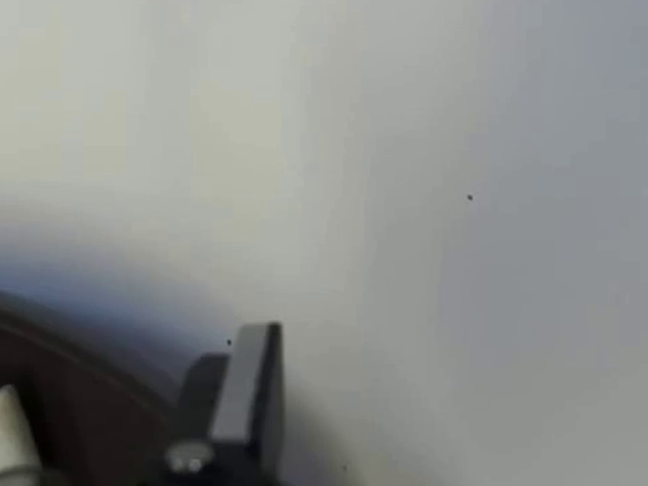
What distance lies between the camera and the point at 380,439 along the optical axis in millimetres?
328

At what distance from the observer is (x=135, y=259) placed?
1.042 feet

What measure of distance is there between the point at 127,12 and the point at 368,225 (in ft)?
0.312

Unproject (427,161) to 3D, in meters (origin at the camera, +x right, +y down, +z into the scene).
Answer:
(0.031, -0.024, 0.293)

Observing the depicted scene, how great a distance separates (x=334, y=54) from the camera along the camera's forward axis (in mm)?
286

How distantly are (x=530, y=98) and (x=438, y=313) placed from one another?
74 millimetres

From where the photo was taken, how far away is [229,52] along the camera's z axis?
0.290 meters

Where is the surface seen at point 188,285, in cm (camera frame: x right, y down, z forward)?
(-4.4, 1.4, 31.8)

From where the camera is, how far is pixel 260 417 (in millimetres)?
128

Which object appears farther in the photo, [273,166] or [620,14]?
[273,166]

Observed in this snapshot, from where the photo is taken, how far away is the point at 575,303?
11.90 inches

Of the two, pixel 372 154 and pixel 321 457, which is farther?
pixel 321 457

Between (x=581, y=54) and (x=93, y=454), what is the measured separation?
209mm

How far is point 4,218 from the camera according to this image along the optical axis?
0.319 meters

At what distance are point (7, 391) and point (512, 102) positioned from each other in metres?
0.189

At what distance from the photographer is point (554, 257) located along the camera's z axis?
0.298 meters

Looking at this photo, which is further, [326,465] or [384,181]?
[326,465]

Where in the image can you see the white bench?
[522,103]
